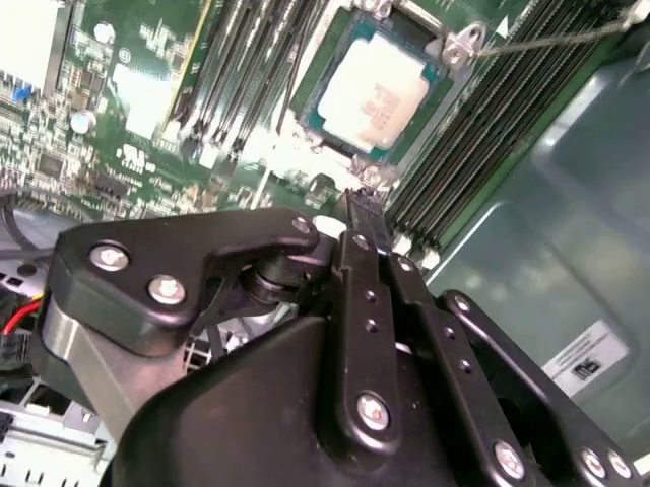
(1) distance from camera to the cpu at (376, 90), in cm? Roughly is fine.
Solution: 19
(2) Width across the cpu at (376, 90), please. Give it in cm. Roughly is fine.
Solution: 5
